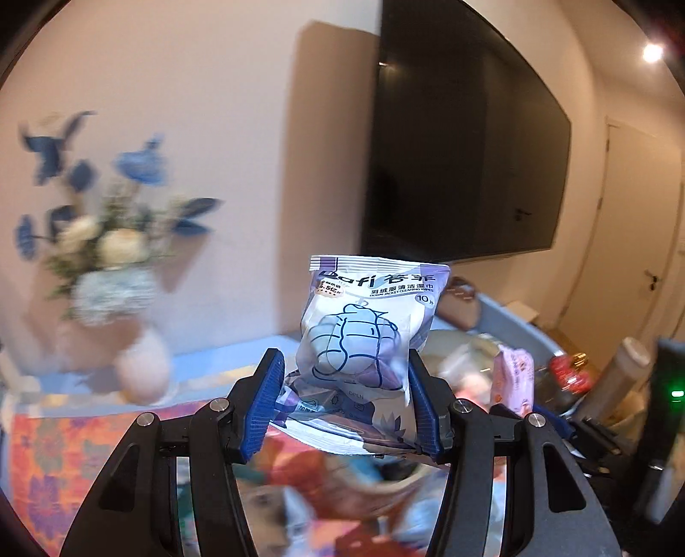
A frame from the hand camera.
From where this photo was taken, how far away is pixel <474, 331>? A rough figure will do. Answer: 57 centimetres.
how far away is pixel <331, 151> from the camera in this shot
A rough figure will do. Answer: 37 centimetres.
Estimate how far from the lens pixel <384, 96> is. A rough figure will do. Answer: 28 centimetres.
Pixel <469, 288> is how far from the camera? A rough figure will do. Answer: 56 centimetres.
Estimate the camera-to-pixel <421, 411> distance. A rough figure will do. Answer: 8 centimetres.
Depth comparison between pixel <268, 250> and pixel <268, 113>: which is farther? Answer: Pixel <268, 250>.
